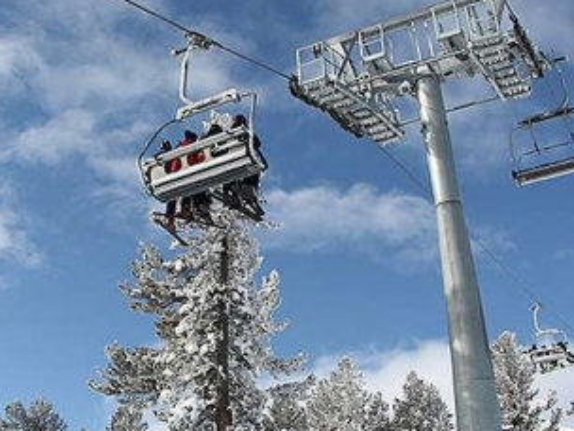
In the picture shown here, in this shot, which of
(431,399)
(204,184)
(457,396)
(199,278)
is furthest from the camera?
(431,399)

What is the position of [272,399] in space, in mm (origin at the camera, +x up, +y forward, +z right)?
(-5696, 23833, -451)

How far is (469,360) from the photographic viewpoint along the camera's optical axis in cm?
1616

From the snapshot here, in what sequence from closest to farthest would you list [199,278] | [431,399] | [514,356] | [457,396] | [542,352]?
[457,396] → [199,278] → [542,352] → [514,356] → [431,399]

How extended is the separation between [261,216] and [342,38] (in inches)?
319

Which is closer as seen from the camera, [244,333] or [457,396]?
[457,396]

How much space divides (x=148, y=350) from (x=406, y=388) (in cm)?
3506

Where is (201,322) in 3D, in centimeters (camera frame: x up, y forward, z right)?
(-320, 2304, -258)

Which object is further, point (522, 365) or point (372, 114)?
point (522, 365)

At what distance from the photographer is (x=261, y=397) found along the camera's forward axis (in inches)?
919

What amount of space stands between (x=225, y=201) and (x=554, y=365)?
2613cm

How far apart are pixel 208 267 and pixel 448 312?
9.37 meters

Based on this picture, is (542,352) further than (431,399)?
No

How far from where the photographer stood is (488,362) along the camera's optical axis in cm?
1628

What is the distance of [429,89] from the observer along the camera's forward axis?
62.0 feet

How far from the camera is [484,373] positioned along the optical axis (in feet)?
53.2

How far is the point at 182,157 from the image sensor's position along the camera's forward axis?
11.5 metres

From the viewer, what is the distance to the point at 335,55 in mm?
19151

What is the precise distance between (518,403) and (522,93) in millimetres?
33435

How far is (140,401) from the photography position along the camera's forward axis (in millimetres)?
26985

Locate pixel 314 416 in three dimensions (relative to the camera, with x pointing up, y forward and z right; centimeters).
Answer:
(-1296, 4982, 173)

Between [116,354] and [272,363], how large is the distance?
21.6ft

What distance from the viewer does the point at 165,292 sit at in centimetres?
2543
